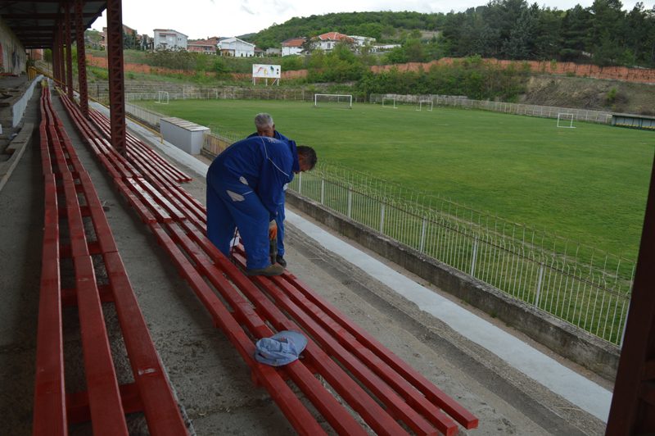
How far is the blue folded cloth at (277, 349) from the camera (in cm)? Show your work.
Edge pixels: (254, 358), (307, 339)
Real size ≈ 38.9 cm
Size in the image = √((307 − 254)² + (358 − 339)²) = 56 px
Focal length ≈ 540 px
Distance from the camera = focal length × real size ÷ size in the image = 540 × 38.9 ÷ 56 = 375.1 cm
